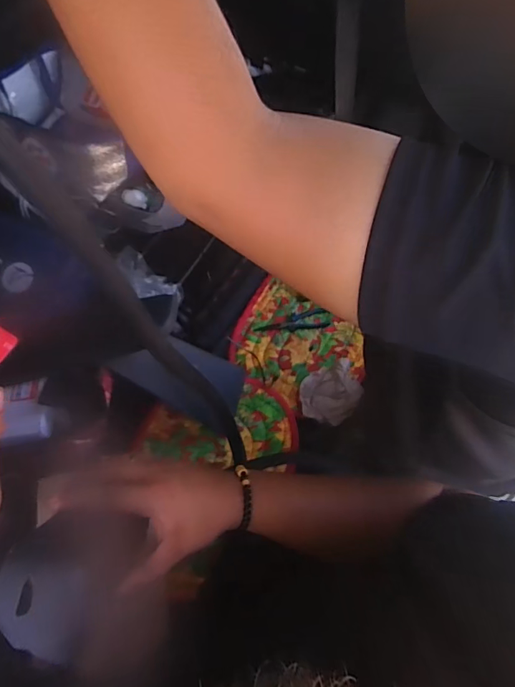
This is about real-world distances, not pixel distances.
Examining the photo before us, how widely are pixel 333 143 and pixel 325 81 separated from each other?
0.91 m

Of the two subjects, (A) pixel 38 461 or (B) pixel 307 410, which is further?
(B) pixel 307 410

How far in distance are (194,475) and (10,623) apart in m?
0.18

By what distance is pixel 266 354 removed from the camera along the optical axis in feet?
3.71

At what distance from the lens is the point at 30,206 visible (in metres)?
0.93

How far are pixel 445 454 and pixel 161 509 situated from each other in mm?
382

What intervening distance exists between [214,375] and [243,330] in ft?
0.85

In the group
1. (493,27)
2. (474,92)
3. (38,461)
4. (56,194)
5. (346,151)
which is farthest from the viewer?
(56,194)

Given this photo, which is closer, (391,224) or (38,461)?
(38,461)

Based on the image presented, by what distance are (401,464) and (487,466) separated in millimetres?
138

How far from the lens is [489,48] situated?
0.58m

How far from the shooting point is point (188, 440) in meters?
1.04

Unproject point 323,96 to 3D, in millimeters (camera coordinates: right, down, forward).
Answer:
(153, -570, 1052)

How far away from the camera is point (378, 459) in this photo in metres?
0.80

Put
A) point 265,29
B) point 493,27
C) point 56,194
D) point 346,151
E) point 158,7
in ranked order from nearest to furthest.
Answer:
point 158,7 < point 346,151 < point 493,27 < point 56,194 < point 265,29

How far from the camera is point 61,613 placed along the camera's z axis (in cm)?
28.7

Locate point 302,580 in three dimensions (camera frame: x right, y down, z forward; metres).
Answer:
(0.064, 0.337, 0.649)

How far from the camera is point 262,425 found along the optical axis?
1.05m

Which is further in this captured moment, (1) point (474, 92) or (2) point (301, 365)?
(2) point (301, 365)

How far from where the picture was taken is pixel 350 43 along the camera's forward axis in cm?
93.3

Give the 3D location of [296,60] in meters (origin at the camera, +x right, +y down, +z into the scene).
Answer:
(0.092, -0.670, 1.079)

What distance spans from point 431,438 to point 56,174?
0.89 m

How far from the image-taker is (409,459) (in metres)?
0.66
